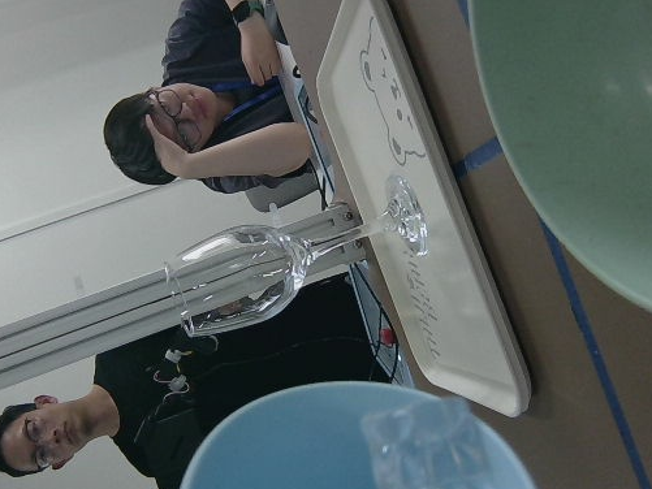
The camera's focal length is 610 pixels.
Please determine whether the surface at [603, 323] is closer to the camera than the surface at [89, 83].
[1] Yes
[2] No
[1]
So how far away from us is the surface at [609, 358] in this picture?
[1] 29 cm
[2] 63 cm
[1]
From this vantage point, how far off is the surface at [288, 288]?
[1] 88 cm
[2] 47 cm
[2]
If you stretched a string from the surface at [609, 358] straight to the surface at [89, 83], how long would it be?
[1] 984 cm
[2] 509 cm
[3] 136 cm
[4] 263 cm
[4]
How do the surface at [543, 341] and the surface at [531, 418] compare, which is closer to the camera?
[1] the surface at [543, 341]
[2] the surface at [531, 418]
[1]
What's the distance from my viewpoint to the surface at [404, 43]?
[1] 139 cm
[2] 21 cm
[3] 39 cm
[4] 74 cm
[3]
